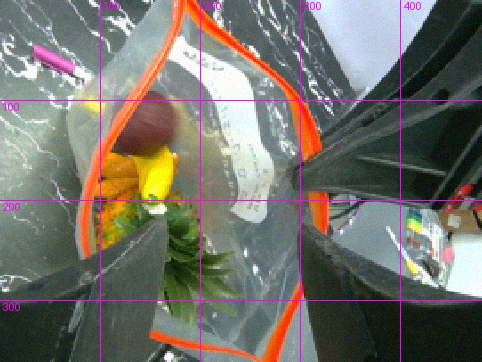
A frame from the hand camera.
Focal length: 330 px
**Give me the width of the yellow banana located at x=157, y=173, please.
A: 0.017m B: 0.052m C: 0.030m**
C: 0.030m

